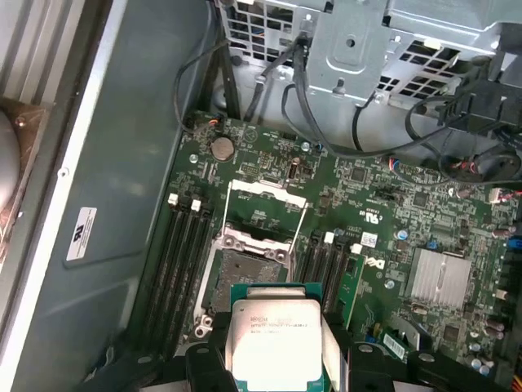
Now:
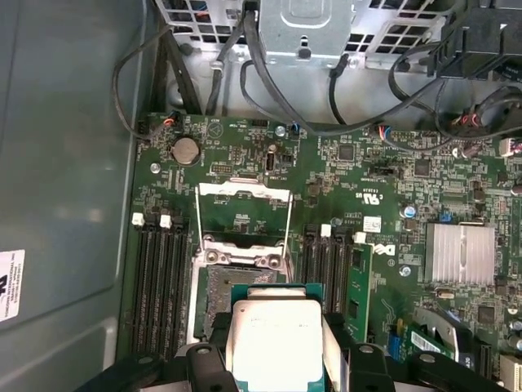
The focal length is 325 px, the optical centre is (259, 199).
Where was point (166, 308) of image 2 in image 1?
[182, 278]
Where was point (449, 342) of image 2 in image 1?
[412, 344]
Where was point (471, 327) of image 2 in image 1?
[436, 342]
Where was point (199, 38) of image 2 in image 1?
[250, 54]
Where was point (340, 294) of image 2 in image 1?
[331, 293]
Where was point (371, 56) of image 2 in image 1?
[395, 96]
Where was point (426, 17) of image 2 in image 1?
[445, 75]
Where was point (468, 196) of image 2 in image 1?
[455, 231]
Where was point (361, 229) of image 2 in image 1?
[359, 242]
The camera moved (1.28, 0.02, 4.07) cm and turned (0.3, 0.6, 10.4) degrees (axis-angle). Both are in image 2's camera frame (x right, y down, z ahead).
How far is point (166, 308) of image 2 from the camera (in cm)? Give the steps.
In image 1: (182, 278)
Lens distortion: small
Corrected for the turn = (182, 278) rotated by (-0.3, -0.6, -10.4) degrees = (194, 293)
Shift in x = 194 − 166 = 28 px
Pixels from centre = 194 − 259 = -65 px
Depth = (focal length × move right − pixels from centre × move ahead) / shift = (325 × 1.28 − (-65) × 4.07) / 28 = (416 − (-264.55)) / 28 = 680.55 / 28 = 24.3 cm
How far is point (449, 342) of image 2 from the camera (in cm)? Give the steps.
In image 1: (412, 344)
Lens distortion: small
Corrected for the turn = (412, 344) rotated by (-0.3, -0.6, -10.4) degrees = (432, 316)
Shift in y = 316 − 342 = -26 px
Pixels from centre = 316 − 199 = 117 px
Depth = (focal length × move down − pixels from centre × move ahead) / shift = (325 × 0.02 − 117 × 4.07) / (-26) = (6.5 − 476.19) / (-26) = -469.69 / (-26) = 18.1 cm
